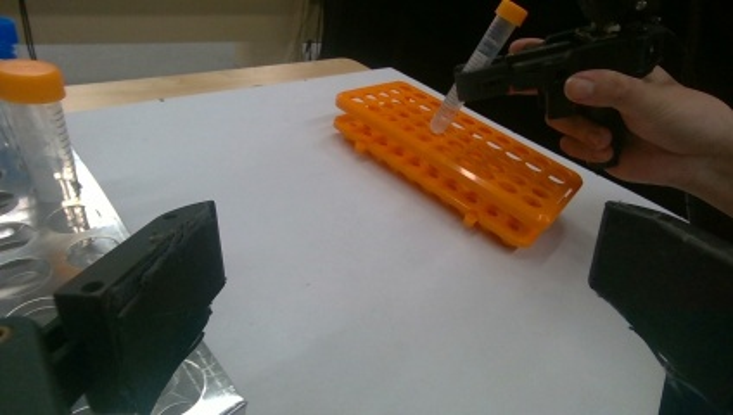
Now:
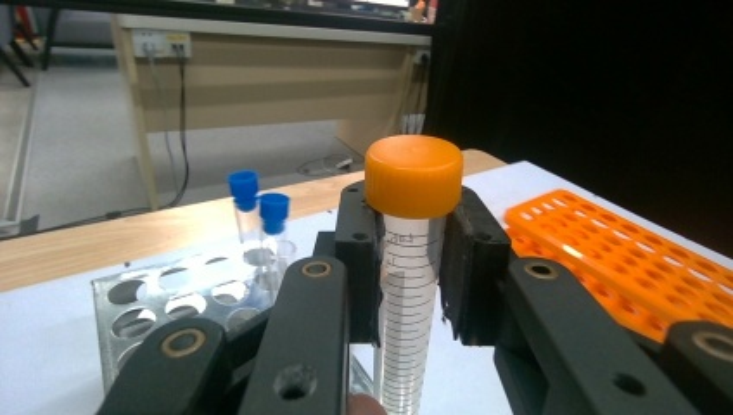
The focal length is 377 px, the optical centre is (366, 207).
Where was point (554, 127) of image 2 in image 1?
[442, 49]
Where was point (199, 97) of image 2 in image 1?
[47, 2]
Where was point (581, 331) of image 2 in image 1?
on the gripper
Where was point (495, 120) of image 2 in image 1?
[390, 43]
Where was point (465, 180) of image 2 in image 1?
[321, 80]
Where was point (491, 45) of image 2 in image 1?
out of view
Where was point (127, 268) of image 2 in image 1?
out of view
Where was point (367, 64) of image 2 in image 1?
out of view
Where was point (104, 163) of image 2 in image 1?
out of view
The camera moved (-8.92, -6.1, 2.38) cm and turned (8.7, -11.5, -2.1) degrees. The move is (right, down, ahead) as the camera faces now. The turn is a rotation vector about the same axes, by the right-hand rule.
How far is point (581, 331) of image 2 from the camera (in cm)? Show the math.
In image 1: it moves with the camera, so can't triangulate
Depth ≈ 5.8 cm
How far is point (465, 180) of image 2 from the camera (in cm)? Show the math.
In image 1: (321, 80)
Lens distortion: small
Corrected for the turn = (321, 80) rotated by (-8.7, 11.5, 2.1) degrees = (401, 141)
Shift in x = 401 - 465 = -64 px
Pixels from centre = 401 - 366 = 35 px
Depth = (focal length · move right - pixels from centre · move ahead) / shift = (377 · (-8.92) - 35 · 2.38) / (-64) = (-3362.84 - 83.3) / (-64) = -3446.14 / (-64) = 53.8 cm
